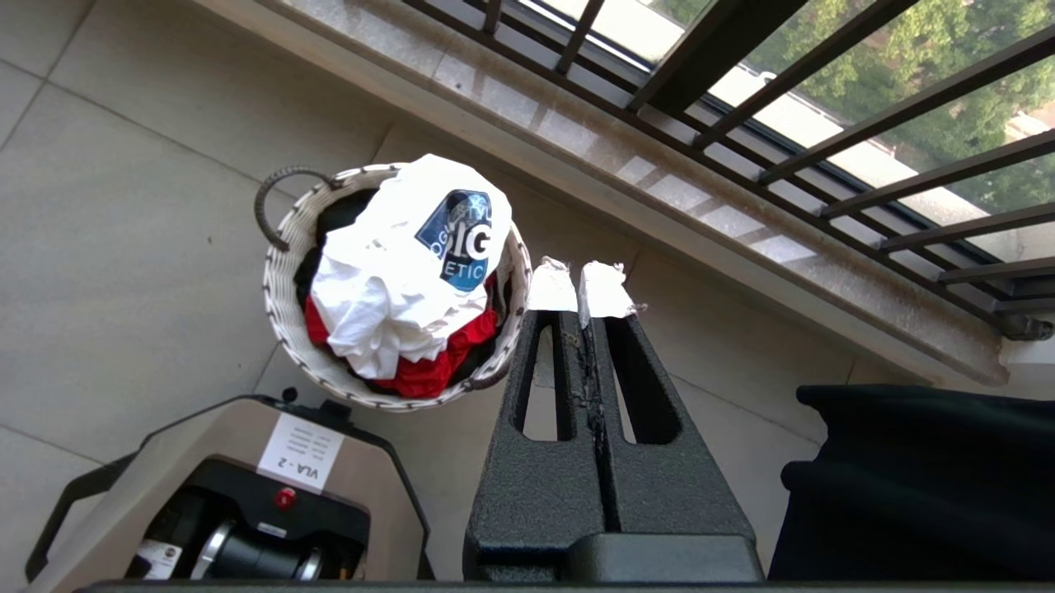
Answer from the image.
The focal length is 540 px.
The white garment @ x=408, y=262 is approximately 8.3 inches in width.
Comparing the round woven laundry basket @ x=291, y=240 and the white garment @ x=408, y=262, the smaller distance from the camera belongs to the white garment.
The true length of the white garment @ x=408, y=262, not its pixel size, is 12.2 inches.
